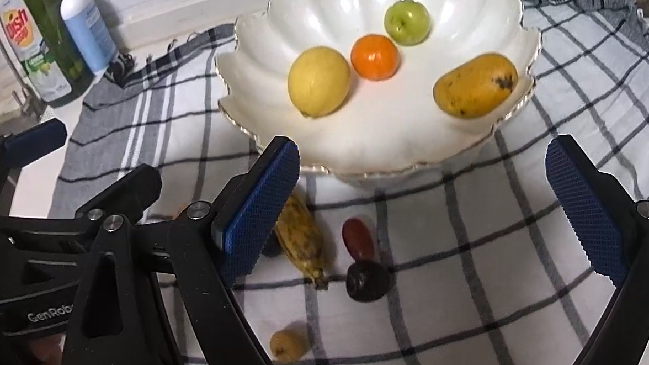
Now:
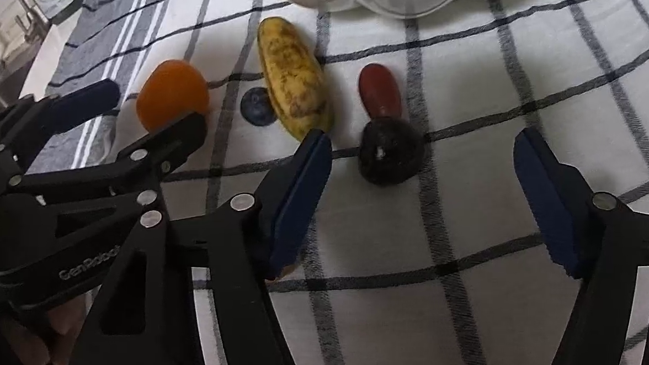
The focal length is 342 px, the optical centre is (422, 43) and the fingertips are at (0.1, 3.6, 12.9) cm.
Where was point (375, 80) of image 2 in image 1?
[354, 233]
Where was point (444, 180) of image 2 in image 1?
[404, 297]
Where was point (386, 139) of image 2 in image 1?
[365, 277]
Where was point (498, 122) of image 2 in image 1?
[442, 258]
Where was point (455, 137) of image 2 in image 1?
[411, 269]
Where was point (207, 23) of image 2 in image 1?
[211, 158]
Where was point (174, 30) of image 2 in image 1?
[181, 158]
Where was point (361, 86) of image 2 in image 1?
[344, 236]
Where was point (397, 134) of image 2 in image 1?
[372, 273]
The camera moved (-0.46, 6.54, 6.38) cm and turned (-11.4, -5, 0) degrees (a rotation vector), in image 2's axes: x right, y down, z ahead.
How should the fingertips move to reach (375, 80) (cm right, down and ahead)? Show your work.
Match in image 1: (354, 233)
Lens distortion: too large to triangulate
Depth by eye ≈ 15.7 cm
Right of the camera = (x − centre x) × depth / focal length = (375 − 422) × 15.7 / 342 = -2.2 cm
Down from the camera = (y − centre y) × depth / focal length = (80 − 43) × 15.7 / 342 = 1.7 cm
Offset = (right, down, depth) − fingertips = (-2.2, 1.7, 15.7) − (0.1, 3.6, 12.9) = (-2.3, -1.9, 2.8) cm
Between the fingers? no
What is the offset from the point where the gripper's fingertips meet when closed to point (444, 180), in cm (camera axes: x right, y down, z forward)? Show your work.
Match in image 1: (404, 297)
Lens distortion: too large to triangulate
Depth by eye ≈ 13.7 cm
Right of the camera ≈ 1.0 cm
Down from the camera ≈ 5.8 cm
Offset = (right, down, depth) − fingertips = (1.0, 5.8, 13.7) − (0.1, 3.6, 12.9) = (0.9, 2.2, 0.8) cm
Between the fingers? no
